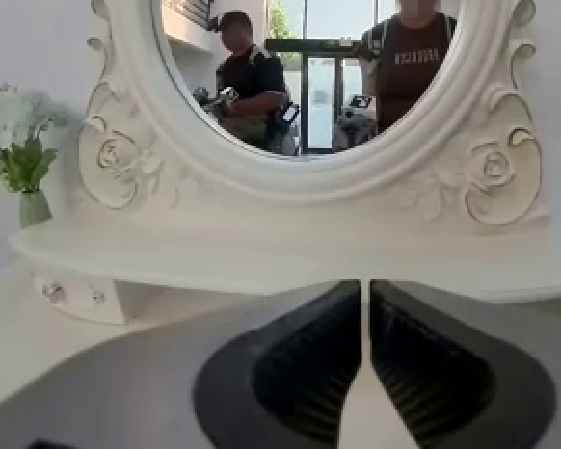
- distance camera to pixel (x=112, y=47) (m): 0.340
- measured depth of pixel (x=120, y=41) (m): 0.331
- depth reading for pixel (x=552, y=108) (m): 0.288
- pixel (x=278, y=228) depth (from camera) (m): 0.389
